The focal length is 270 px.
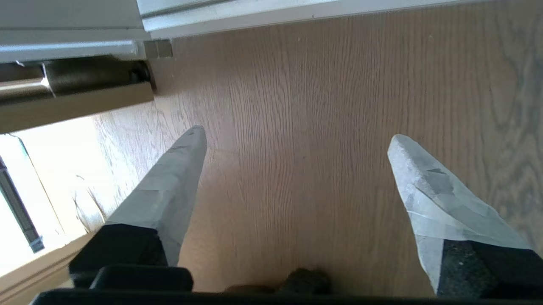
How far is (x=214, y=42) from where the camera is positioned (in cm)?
48.1

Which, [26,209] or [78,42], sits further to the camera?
[26,209]

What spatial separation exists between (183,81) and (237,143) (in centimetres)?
17.6

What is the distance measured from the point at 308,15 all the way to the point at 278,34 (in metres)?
0.085

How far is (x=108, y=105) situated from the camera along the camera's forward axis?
556 mm

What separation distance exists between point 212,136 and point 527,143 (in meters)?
0.489

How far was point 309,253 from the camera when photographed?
1.706 ft

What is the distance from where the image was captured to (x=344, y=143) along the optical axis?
0.397 m

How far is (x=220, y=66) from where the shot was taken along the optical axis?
49.1 centimetres

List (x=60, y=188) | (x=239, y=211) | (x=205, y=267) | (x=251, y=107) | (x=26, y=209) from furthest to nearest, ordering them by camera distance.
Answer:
(x=26, y=209) → (x=60, y=188) → (x=205, y=267) → (x=239, y=211) → (x=251, y=107)

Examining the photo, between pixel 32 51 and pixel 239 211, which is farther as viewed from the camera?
pixel 239 211

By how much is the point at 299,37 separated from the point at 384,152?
197 mm

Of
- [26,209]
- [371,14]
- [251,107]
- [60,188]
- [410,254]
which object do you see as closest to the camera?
[371,14]

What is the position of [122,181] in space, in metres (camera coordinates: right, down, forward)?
(-0.541, 0.102, 0.983)

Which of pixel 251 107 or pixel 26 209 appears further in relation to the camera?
pixel 26 209

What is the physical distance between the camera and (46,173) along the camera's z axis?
168.7 centimetres

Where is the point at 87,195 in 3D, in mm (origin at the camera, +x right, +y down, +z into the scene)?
(-888, 201, 1306)

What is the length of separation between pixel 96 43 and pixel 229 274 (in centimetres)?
61.3

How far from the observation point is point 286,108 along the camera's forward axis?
0.438 metres

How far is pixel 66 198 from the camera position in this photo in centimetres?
158.9

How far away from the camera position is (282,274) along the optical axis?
0.595 m

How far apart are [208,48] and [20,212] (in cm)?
355.8

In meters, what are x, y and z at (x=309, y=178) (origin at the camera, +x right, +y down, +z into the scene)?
(0.062, 0.041, 0.458)
